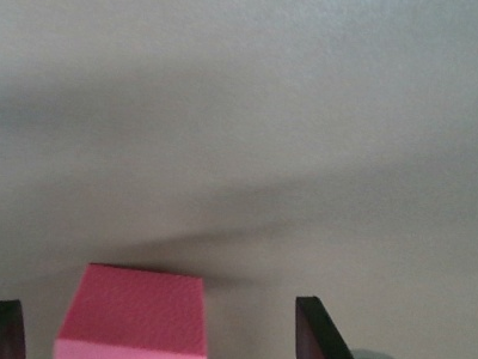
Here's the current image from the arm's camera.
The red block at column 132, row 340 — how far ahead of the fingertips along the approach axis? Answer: 20 millimetres.
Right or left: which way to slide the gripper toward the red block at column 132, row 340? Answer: Left.
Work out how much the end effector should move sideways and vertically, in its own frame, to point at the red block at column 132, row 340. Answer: Left: 13 millimetres, down: 26 millimetres.
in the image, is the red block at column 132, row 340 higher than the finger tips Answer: No.
